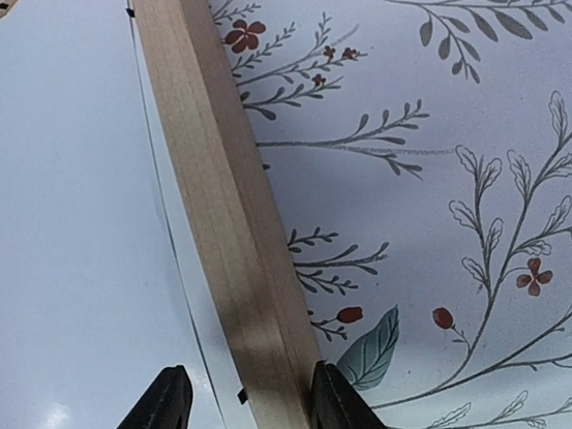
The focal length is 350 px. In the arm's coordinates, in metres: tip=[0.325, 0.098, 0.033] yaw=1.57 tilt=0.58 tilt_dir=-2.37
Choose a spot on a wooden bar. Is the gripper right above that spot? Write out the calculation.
Wooden bar: pixel (223, 183)
Where the gripper would land: (249, 380)
Gap right in the image ≈ -0.007 m
Gap up in the image ≈ 0.058 m
Image right, in the arm's axes = (cos(yaw), sin(yaw)) = (cos(1.57), sin(1.57)) = (0.001, 1.000)
Image up, in the arm's axes = (-sin(yaw), cos(yaw)) = (-1.000, 0.001)
Move = gap right × image right + gap up × image up = -0.007 × (0.001, 1.000) + 0.058 × (-1.000, 0.001) = (-0.058, -0.007) m
Target = tip + move = (0.325, 0.098) + (-0.058, -0.007) = (0.267, 0.091) m
Length of the move = √((-0.058)² + (-0.007)²) = 0.058 m
Lined up (within 0.02 m)? 0.058 ≥ 0.02, so no
